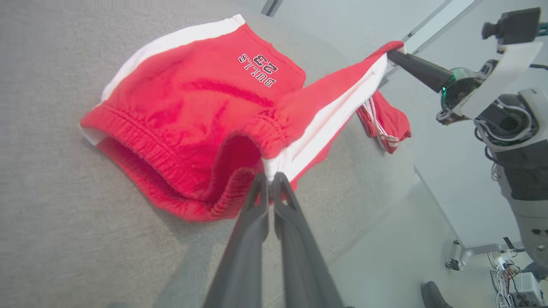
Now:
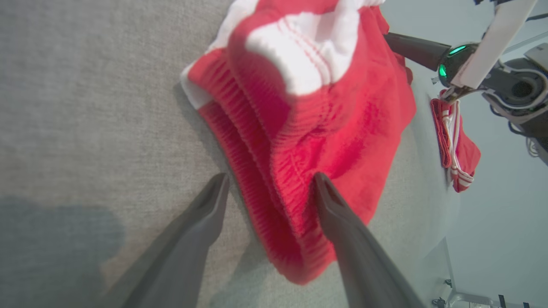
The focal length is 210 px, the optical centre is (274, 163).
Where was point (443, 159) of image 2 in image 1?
[368, 130]
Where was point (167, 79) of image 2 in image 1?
[68, 137]
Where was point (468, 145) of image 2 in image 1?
[391, 111]
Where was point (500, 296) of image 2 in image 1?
[505, 238]
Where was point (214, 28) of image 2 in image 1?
[100, 95]
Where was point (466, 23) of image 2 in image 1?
[379, 10]
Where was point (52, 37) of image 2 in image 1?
out of view
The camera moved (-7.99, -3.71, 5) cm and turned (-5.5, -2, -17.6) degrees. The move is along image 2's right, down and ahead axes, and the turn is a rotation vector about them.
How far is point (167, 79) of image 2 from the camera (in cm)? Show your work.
Match in image 1: (68, 137)
Lens distortion: too large to triangulate
Depth ~ 9.5 cm
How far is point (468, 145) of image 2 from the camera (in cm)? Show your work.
Match in image 1: (391, 111)
Lens distortion: too large to triangulate
Depth ~ 41.2 cm
